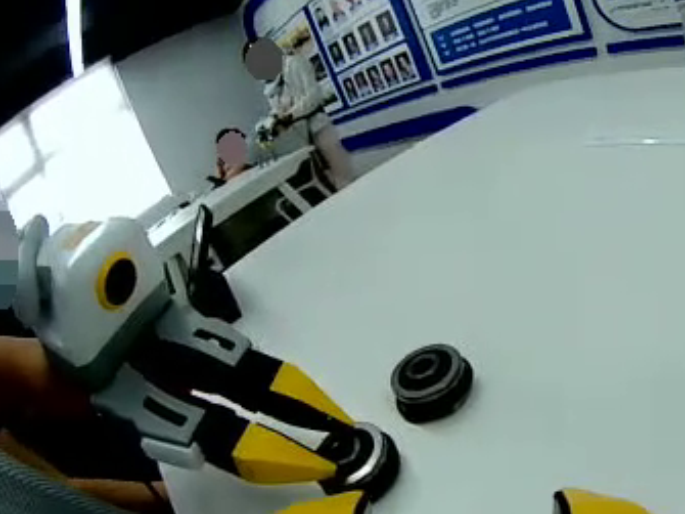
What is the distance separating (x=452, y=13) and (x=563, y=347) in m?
2.732

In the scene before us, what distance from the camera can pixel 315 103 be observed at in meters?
2.346

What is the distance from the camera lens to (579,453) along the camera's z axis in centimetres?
14.6

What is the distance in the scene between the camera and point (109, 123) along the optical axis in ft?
11.825

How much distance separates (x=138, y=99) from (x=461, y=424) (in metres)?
4.445

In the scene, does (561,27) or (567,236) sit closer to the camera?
(567,236)

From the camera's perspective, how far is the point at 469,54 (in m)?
2.472

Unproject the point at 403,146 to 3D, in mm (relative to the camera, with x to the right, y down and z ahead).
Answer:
(480, -922, 3502)

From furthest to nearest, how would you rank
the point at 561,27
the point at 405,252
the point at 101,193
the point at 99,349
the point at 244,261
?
1. the point at 101,193
2. the point at 561,27
3. the point at 244,261
4. the point at 405,252
5. the point at 99,349

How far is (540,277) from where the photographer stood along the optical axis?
275mm

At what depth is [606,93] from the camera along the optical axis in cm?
70.8

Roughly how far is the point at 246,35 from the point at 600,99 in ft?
14.578

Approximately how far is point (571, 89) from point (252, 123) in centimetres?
388.2

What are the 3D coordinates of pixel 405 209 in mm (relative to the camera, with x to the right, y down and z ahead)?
(79, -60, 540)

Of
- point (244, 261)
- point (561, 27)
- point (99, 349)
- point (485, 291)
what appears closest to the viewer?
point (99, 349)

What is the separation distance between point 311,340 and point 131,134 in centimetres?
415.5

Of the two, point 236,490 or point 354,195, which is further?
point 354,195

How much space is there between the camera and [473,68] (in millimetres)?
2515

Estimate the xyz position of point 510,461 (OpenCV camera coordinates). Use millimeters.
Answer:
(70, 90, 163)

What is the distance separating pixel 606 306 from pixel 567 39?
2312 mm

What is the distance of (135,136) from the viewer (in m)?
3.759

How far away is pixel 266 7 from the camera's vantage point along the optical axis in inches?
147.08

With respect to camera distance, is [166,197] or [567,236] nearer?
[567,236]
